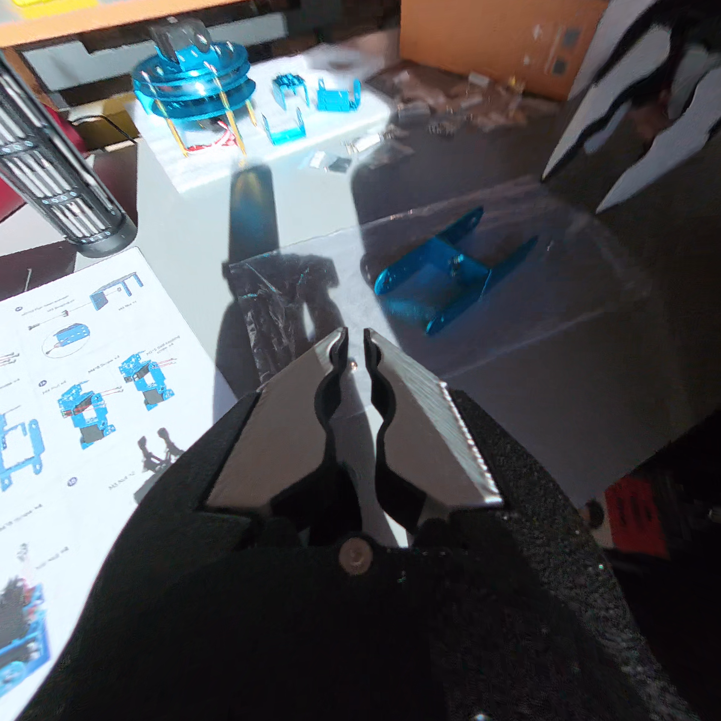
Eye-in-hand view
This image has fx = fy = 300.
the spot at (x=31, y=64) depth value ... 80 cm
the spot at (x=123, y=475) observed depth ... 18 cm
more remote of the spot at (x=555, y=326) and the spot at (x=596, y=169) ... The spot at (x=596, y=169)
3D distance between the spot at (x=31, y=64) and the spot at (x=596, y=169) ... 136 cm
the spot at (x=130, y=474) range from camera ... 18 cm
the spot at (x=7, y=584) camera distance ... 15 cm
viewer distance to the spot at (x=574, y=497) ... 17 cm
